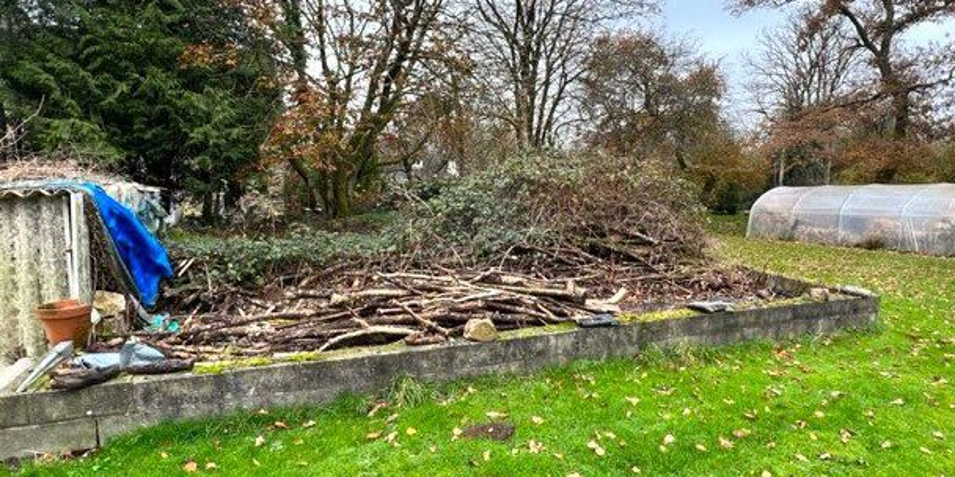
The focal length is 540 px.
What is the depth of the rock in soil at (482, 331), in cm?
445.3
